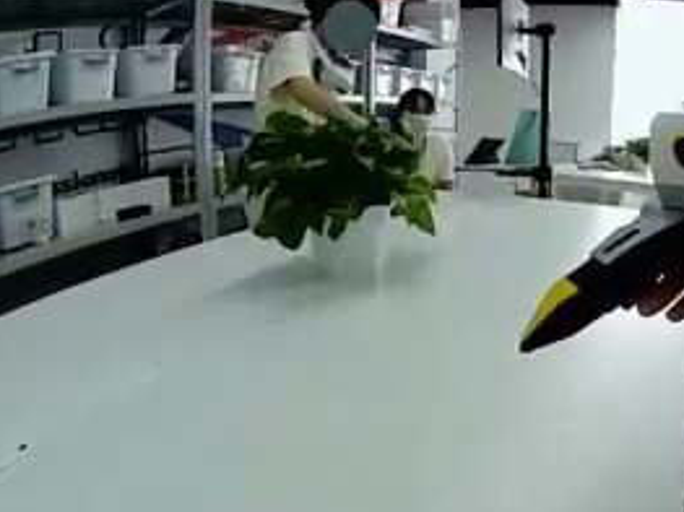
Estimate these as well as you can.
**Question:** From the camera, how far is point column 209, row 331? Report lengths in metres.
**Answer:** I'd say 0.792 metres.

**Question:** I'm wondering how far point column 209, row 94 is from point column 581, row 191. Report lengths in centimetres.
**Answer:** It comes to 207.6 centimetres.

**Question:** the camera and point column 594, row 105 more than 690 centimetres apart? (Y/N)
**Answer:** N

